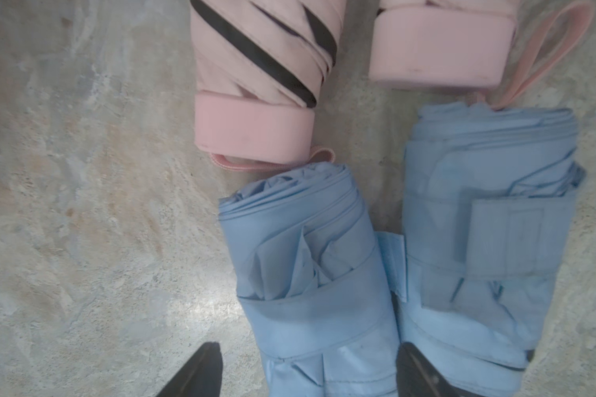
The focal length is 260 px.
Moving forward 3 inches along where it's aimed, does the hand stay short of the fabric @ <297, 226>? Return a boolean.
False
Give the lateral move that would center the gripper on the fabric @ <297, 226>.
Left by 0.2 inches
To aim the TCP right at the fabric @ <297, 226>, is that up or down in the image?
Up
